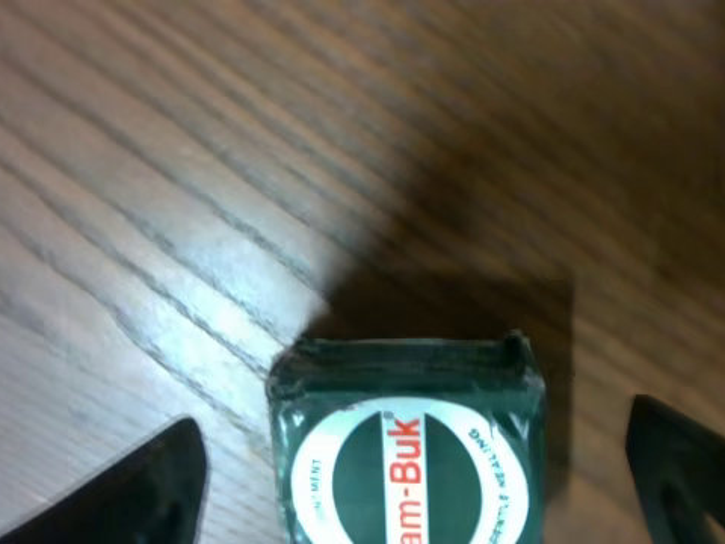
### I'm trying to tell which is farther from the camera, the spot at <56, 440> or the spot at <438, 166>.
the spot at <56, 440>

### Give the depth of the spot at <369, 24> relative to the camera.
~0.110m

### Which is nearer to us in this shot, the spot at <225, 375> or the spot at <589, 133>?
the spot at <589, 133>

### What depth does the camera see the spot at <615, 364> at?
~0.124m

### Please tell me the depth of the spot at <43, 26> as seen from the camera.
~0.120m

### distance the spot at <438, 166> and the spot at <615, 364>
~0.070m

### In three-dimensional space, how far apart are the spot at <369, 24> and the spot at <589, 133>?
~0.056m

